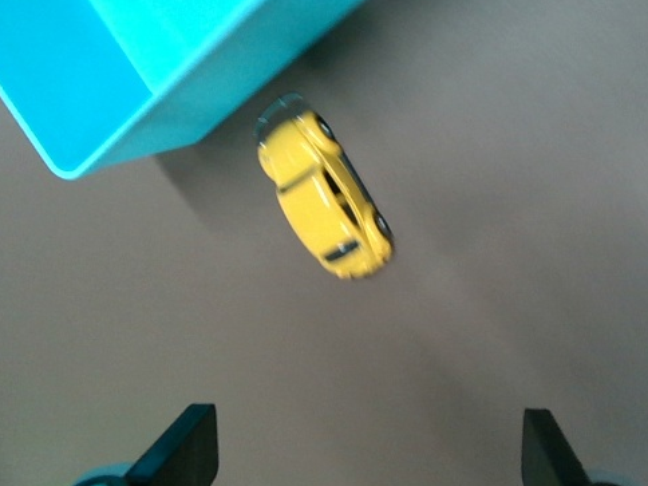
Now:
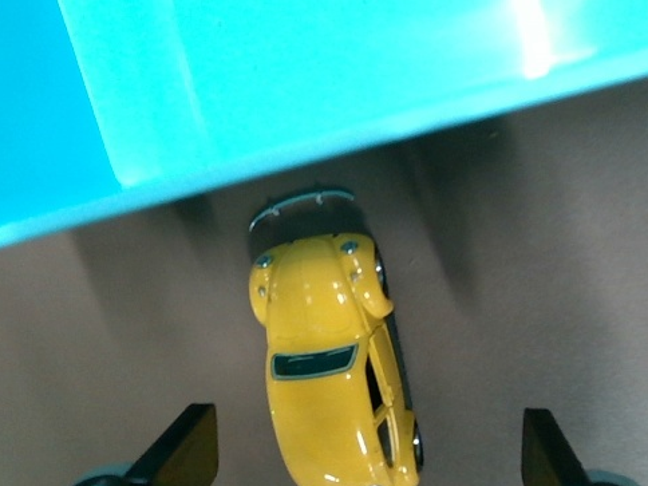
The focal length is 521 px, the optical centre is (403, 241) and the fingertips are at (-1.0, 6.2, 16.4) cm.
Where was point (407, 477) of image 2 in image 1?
[375, 238]
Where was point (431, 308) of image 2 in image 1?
[359, 139]
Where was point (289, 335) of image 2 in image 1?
[284, 174]
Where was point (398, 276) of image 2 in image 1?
[339, 130]
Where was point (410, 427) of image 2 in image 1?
[370, 211]
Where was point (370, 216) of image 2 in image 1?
[312, 102]
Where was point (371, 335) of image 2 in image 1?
[325, 160]
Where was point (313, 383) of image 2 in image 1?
[299, 189]
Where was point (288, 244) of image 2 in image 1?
[272, 130]
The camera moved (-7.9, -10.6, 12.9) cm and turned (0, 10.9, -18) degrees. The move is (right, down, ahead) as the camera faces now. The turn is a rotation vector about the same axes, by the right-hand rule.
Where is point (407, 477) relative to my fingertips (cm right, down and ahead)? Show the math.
In image 1: (375, 238)
Lens distortion: small
Corrected for the turn = (375, 238) rotated by (0, -10.9, 18) degrees = (277, 213)
Shift in y = 213 − 477 = -264 px
Pixels from centre = 213 − 241 = -28 px
Depth = (focal length × move down − pixels from centre × move ahead) ÷ shift = (521 × (-10.6) − (-28) × 12.9) ÷ (-264) = (-5522.6 − (-361.2)) ÷ (-264) = -5161.4 ÷ (-264) = 19.6 cm
Right of the camera = (x − centre x) × depth ÷ focal length = (407 − 403) × 19.6 ÷ 521 = 0.2 cm
Down from the camera = (y − centre y) × depth ÷ focal length = (477 − 241) × 19.6 ÷ 521 = 8.9 cm
From the fingertips = (right, down, depth) − fingertips = (0.2, 8.9, 19.6) − (-1.0, 6.2, 16.4) = (1.2, 2.7, 3.2) cm
Would closing now pinch that exact spot? no
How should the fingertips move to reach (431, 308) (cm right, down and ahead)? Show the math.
In image 1: (359, 139)
Lens distortion: small
Corrected for the turn = (359, 139) rotated by (0, -10.9, 18) degrees = (293, 111)
Shift in y = 111 − 308 = -197 px
Pixels from centre = 111 − 241 = -130 px
Depth = (focal length × move down − pixels from centre × move ahead) ÷ shift = (521 × (-10.6) − (-130) × 12.9) ÷ (-197) = (-5522.6 − (-1677)) ÷ (-197) = -3845.6 ÷ (-197) = 19.5 cm
Right of the camera = (x − centre x) × depth ÷ focal length = (431 − 403) × 19.5 ÷ 521 = 1.0 cm
Down from the camera = (y − centre y) × depth ÷ focal length = (308 − 241) × 19.5 ÷ 521 = 2.5 cm
From the fingertips = (right, down, depth) − fingertips = (1.0, 2.5, 19.5) − (-1.0, 6.2, 16.4) = (2.0, -3.7, 3.1) cm
Would closing now pinch that exact spot? no
